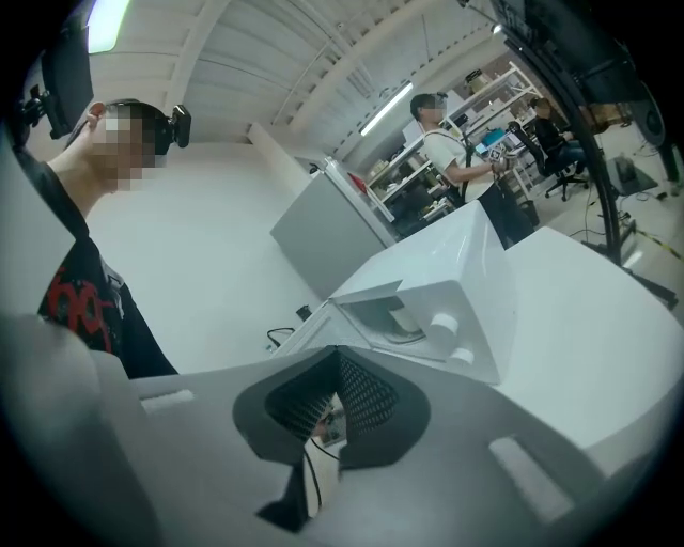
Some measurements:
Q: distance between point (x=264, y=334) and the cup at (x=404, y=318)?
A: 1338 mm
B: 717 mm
B: 717 mm

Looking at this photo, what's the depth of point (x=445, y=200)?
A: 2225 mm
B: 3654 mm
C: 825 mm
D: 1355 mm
A: 2225 mm

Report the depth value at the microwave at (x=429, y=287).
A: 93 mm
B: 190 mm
B: 190 mm

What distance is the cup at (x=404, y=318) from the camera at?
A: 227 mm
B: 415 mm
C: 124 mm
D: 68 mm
B: 415 mm

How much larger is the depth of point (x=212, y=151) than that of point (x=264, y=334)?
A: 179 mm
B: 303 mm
B: 303 mm

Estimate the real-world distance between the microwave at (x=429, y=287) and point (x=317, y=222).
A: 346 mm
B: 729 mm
B: 729 mm

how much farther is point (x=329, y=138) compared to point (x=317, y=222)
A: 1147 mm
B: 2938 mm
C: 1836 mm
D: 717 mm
C: 1836 mm

